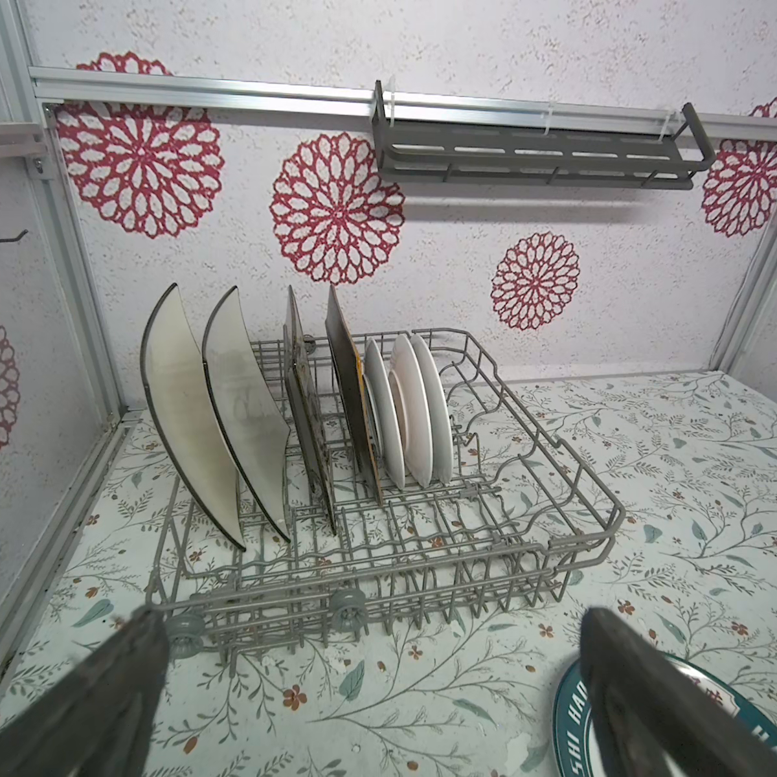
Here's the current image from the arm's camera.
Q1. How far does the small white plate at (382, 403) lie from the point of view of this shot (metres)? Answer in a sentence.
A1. I'd say 0.480 m.

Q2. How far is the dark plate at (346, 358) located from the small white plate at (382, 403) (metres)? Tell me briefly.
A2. Approximately 0.064 m.

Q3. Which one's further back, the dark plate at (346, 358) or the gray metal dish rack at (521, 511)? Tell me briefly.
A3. Looks like the gray metal dish rack.

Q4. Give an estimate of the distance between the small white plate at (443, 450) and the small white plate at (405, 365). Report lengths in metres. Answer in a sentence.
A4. It's about 0.101 m.

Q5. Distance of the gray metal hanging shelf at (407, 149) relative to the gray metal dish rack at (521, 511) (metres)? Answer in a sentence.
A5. The distance is about 0.450 m.

